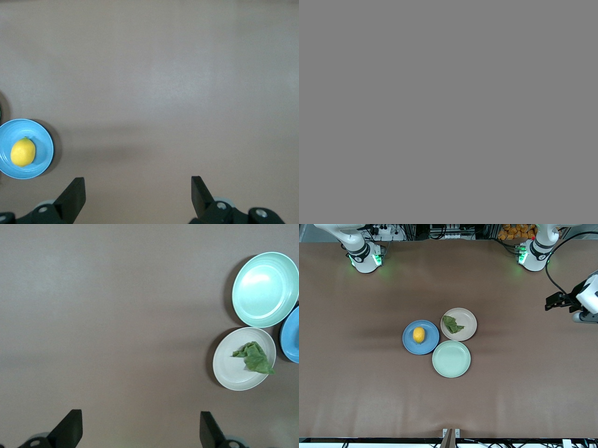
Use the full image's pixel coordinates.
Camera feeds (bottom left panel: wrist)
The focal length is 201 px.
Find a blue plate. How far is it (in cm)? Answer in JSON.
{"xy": [292, 345], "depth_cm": 61.6}
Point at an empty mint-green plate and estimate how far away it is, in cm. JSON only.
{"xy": [266, 289], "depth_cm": 55.4}
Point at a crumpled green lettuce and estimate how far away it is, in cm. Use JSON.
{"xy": [253, 357], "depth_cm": 59.1}
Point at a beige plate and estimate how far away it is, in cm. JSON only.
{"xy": [228, 370], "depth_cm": 60.8}
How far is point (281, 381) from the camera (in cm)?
65.3
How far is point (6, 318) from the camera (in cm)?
49.0
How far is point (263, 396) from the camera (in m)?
0.66
